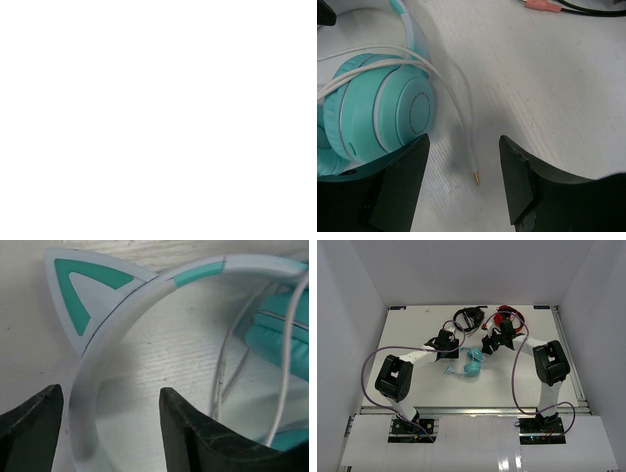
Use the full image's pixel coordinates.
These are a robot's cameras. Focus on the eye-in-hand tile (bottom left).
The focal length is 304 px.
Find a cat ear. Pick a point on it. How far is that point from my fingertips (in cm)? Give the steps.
Where the fingertips would meet: pixel (109, 393), depth ≈ 14.9 cm
Cat ear: pixel (81, 288), depth ≈ 14.9 cm
Ahead = object depth - fingertip depth = 14.9 - 14.9 = 0.0 cm
Right of the fingertips ≈ -1.4 cm
Down from the fingertips ≈ -5.1 cm
Straight-line distance = √(ahead² + right² + down²) = √(0.0² + (-1.4)² + (-5.1)²) = 5.3 cm
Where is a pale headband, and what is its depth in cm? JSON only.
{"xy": [81, 426], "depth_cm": 17.3}
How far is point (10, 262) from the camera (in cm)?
15.9
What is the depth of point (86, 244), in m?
0.163
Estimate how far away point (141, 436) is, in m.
0.193
